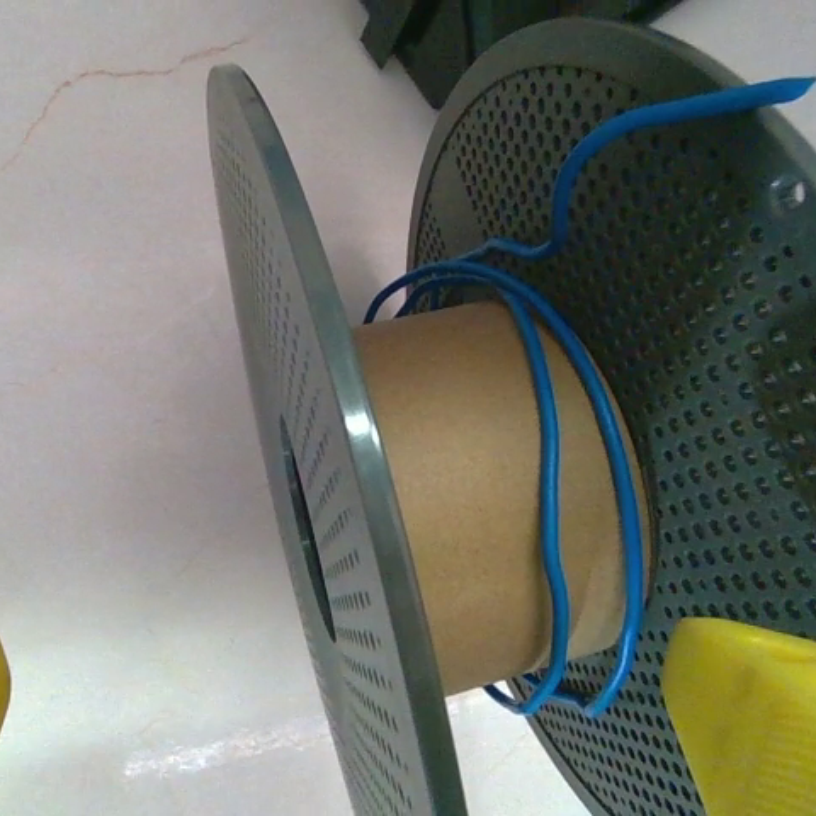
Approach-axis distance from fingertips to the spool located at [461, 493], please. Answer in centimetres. About 4.0cm along the axis.
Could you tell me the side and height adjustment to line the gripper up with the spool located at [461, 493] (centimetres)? Move the gripper 2.5cm to the right and 0.1cm up.
